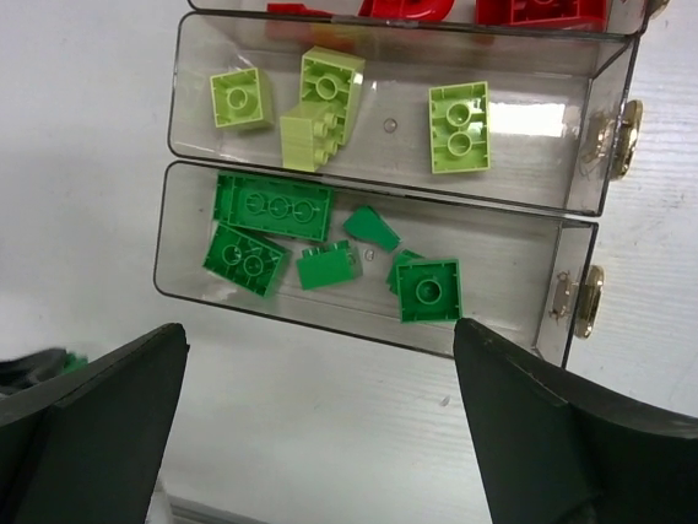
Operator: how much further back is point <270, 477> compared to point <687, 277>
Tell me briefly.
Robot: By about 2.6 inches.
Operator: Looking at this photo, is point <632, 284> or point <632, 138> farther from where the picture was taken? Answer in a sentence.
Robot: It would be point <632, 284>.
Operator: At what distance from the camera does point <103, 85> appear? Answer in a sentence.
Robot: It's about 13.4 inches away.
Operator: Tell me if point <61, 508> is farther away than point <615, 135>. Return a boolean.
Robot: false
